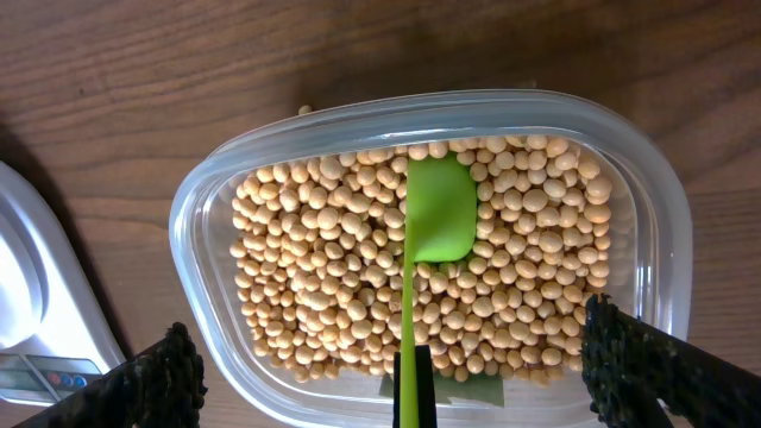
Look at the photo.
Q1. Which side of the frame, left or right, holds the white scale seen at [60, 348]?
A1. left

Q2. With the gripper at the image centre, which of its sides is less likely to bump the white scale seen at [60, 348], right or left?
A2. right

